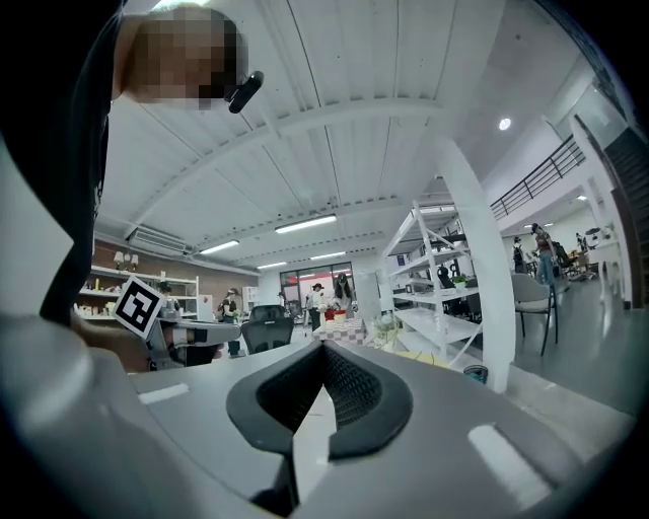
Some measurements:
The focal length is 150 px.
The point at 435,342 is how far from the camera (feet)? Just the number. 4.0
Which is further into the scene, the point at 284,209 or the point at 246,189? point at 284,209
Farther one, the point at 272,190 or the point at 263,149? point at 272,190
